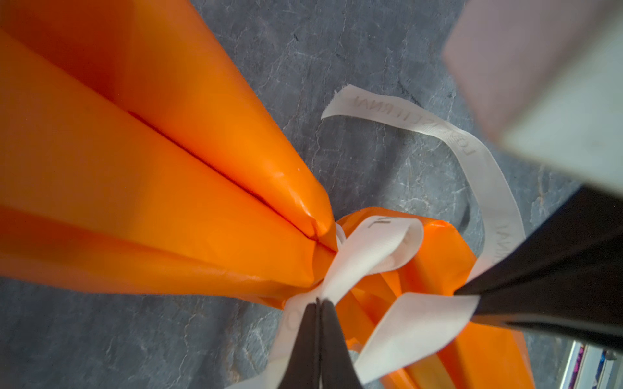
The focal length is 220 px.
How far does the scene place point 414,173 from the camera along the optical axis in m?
0.19

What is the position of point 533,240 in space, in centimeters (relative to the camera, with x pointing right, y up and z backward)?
(8.0, -1.7, -8.0)

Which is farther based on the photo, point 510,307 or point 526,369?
point 526,369

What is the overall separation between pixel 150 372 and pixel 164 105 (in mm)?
161

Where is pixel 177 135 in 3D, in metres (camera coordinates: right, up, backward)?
(-0.054, 0.021, -0.086)

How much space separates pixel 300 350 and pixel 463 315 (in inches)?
2.80

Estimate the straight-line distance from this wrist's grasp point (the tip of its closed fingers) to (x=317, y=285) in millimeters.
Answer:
13

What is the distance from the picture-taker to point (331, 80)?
17.9cm

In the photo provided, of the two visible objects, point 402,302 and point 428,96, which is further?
point 428,96

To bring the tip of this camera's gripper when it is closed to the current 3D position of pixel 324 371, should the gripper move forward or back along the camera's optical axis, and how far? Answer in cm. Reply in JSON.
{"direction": "back", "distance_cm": 3.3}

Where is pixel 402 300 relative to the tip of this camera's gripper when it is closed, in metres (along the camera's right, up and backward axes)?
(0.041, 0.004, -0.008)

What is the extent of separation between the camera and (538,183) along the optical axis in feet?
0.71

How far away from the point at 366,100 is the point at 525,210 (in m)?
0.18

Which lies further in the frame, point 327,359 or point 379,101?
point 379,101

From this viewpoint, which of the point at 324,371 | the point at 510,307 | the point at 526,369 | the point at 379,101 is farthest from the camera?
the point at 379,101

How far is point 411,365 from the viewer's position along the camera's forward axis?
0.10 metres

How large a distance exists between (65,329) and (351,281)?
180 millimetres

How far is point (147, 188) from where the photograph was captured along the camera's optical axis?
6.3 centimetres

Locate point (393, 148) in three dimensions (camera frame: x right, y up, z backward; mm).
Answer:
(66, 34, -186)

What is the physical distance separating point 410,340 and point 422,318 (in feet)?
0.03

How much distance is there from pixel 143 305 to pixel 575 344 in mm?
381

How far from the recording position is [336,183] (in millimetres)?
175

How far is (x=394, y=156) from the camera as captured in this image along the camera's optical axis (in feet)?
0.61

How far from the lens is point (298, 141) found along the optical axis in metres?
0.17

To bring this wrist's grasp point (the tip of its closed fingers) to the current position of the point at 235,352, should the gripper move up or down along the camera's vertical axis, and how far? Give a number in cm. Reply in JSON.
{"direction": "down", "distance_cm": 5.4}

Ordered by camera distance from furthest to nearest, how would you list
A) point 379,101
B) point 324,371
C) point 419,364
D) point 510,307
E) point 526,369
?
point 379,101 > point 526,369 > point 419,364 > point 510,307 > point 324,371

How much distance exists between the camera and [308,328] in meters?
0.08
